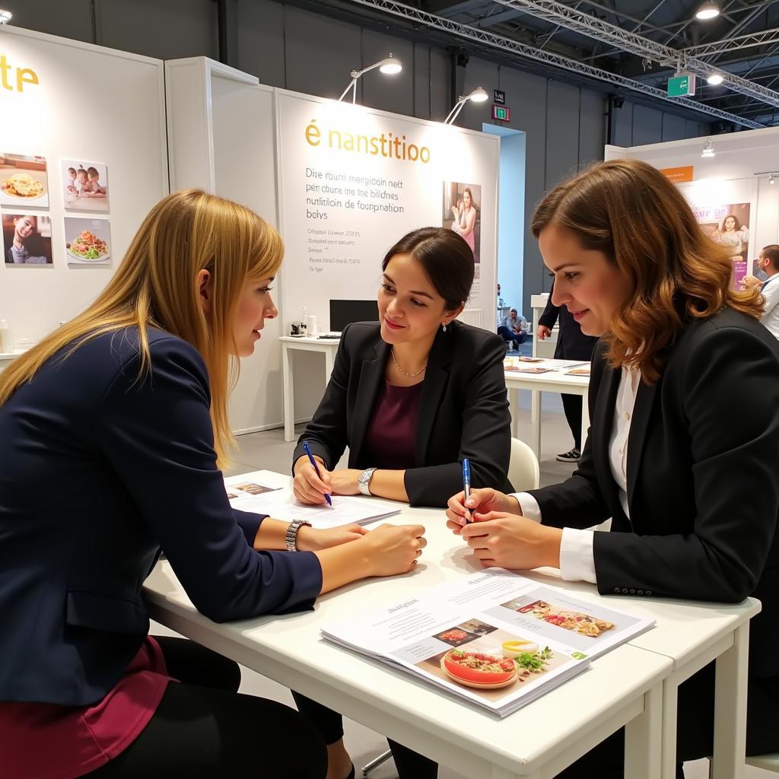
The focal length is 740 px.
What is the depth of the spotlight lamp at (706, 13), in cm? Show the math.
Opposite edges: (695, 14), (720, 9)
True span ≈ 27.0 cm
Apparent span = sqrt((720 - 695)^2 + (14 - 9)^2) = 25 px
Distance from the camera = focal length * true span / apparent span = 740 * 27.0 / 25 = 799.2 cm
